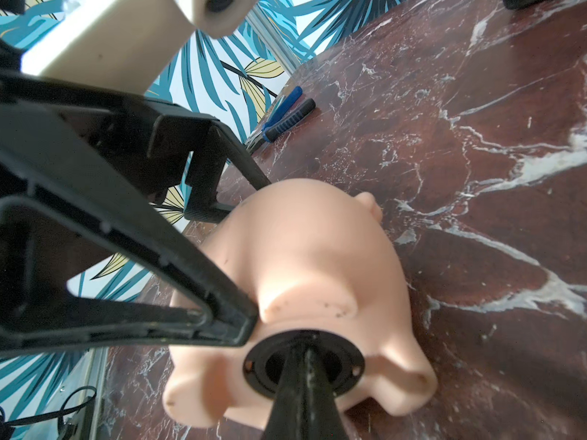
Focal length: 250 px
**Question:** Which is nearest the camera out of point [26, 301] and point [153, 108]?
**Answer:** point [26, 301]

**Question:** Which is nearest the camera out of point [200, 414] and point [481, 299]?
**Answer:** point [200, 414]

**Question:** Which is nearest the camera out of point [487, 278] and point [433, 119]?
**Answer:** point [487, 278]

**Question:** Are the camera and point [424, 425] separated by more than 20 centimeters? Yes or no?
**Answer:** no

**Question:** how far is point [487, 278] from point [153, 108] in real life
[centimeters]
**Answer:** 17.5

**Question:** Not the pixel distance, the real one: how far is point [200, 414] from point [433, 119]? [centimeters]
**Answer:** 23.1

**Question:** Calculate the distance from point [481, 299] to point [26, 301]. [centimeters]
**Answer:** 17.0

